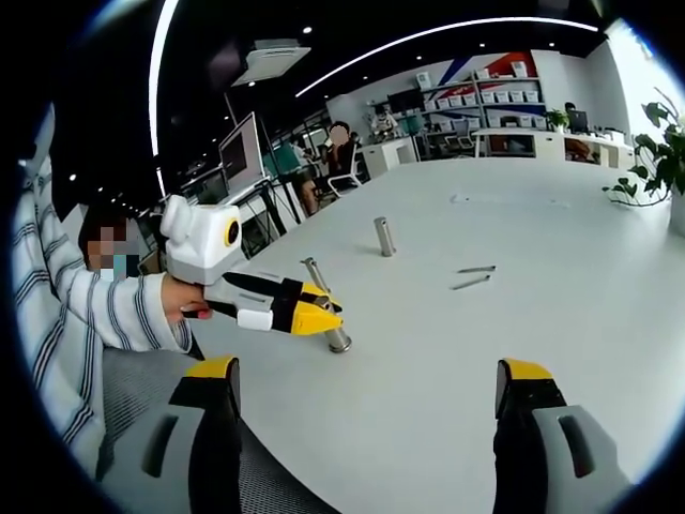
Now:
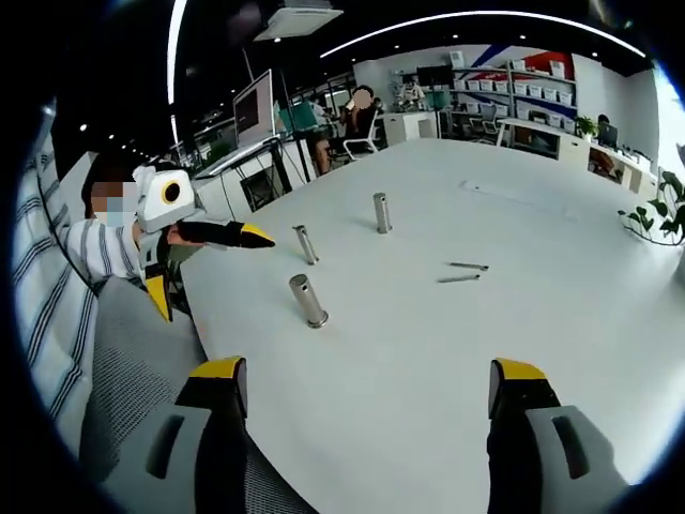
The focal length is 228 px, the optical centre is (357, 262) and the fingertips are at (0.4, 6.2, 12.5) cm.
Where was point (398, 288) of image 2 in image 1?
[414, 303]
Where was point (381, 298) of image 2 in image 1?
[399, 315]
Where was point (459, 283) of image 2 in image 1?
[470, 287]
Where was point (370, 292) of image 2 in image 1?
[388, 312]
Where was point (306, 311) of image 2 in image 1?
[328, 337]
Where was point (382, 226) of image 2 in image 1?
[386, 249]
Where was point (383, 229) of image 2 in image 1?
[388, 252]
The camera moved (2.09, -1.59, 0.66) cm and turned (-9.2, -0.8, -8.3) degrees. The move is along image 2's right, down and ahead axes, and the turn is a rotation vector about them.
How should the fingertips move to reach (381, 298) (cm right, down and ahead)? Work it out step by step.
Match in image 1: (399, 315)
Lens distortion: too large to triangulate
Depth: about 26.1 cm
Right of the camera = (x - centre x) * depth / focal length = (381 - 357) * 26.1 / 228 = 2.7 cm
Down from the camera = (y - centre y) * depth / focal length = (298 - 262) * 26.1 / 228 = 4.1 cm
Offset = (right, down, depth) - fingertips = (2.7, 4.1, 26.1) - (0.4, 6.2, 12.5) = (2.3, -2.1, 13.6) cm
Between the fingers? no
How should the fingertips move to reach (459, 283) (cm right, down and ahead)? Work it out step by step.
Match in image 1: (470, 287)
Lens distortion: too large to triangulate
Depth: about 25.3 cm
Right of the camera: about 12.2 cm
Down from the camera: about 2.5 cm
Offset = (right, down, depth) - fingertips = (12.2, 2.5, 25.3) - (0.4, 6.2, 12.5) = (11.8, -3.7, 12.8) cm
Between the fingers? no
